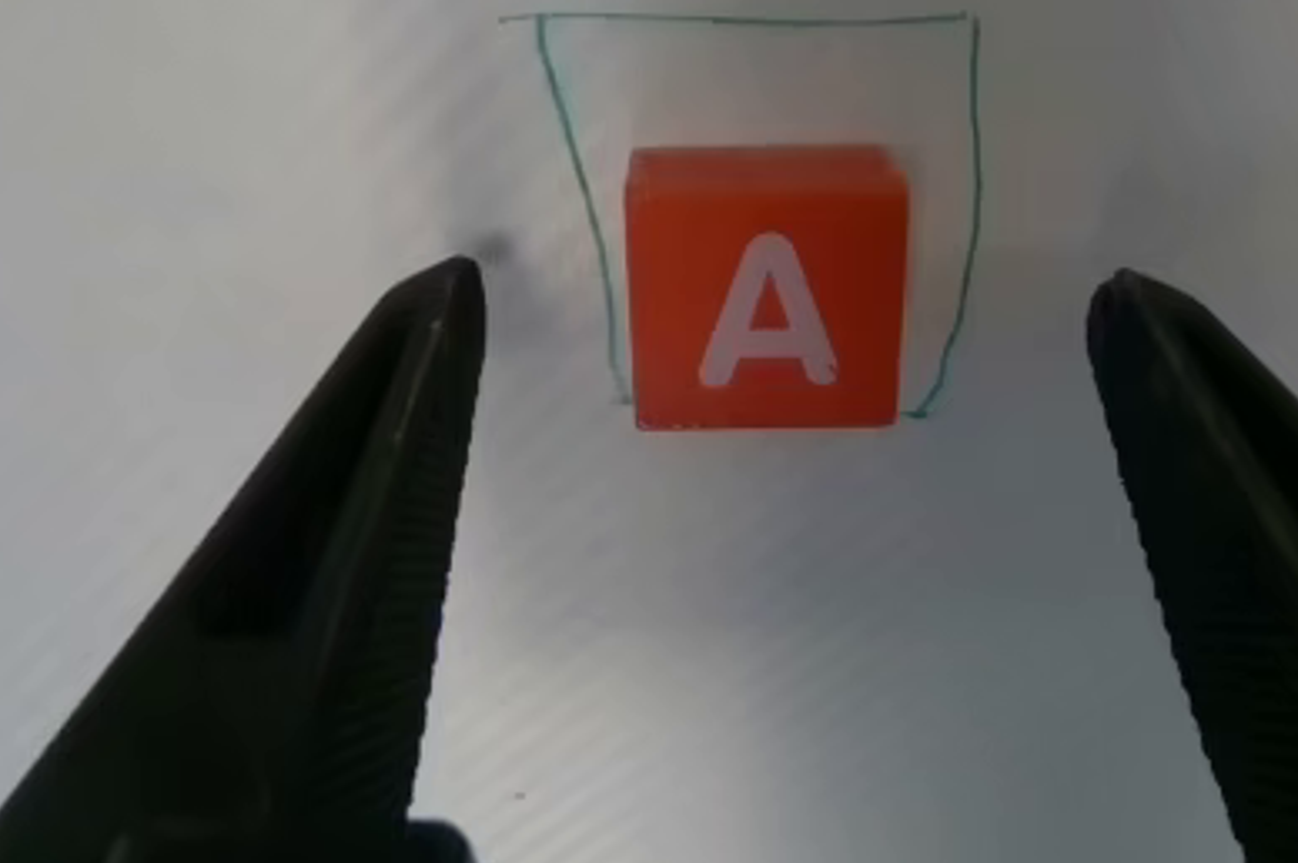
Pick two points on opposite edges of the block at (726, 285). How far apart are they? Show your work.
Real size ≈ 2.9 cm
Opposite edges: (630, 285), (904, 285)
Apparent size = 904 - 630 = 274 px
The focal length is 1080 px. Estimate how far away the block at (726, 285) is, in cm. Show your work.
Distance from the camera = focal length × real size / apparent size = 1080 × 2.9 / 274 = 11.4 cm
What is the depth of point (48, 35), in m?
0.12
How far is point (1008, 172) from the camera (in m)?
0.12
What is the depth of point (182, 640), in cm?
7.7
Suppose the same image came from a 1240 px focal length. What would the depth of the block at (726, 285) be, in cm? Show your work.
Distance from the camera = focal length × real size / apparent size = 1240 × 2.9 / 274 = 13.1 cm
